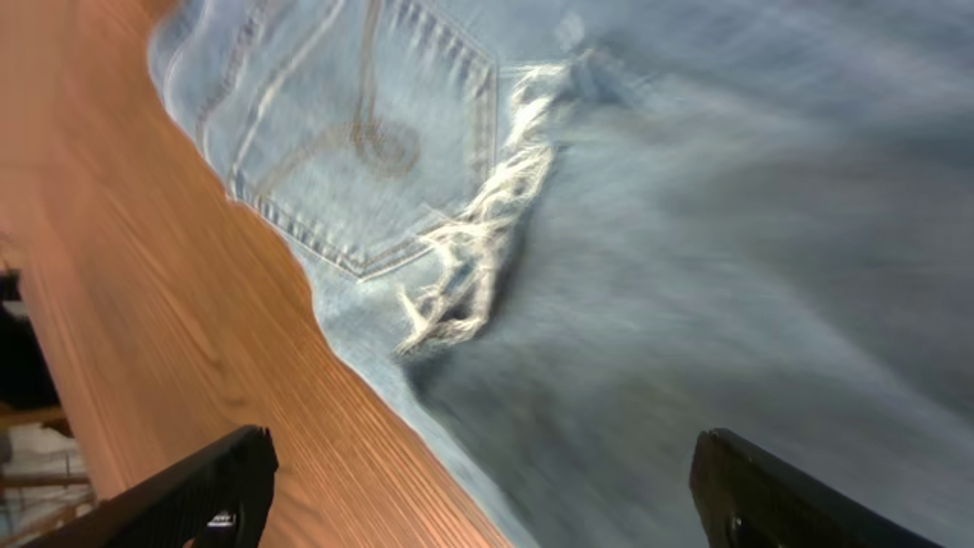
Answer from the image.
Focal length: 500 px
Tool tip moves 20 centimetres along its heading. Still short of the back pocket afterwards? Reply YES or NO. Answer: NO.
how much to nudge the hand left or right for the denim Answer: 4.5 centimetres right.
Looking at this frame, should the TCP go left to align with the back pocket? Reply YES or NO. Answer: YES.
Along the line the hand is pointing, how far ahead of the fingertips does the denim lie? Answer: About 9.0 centimetres.
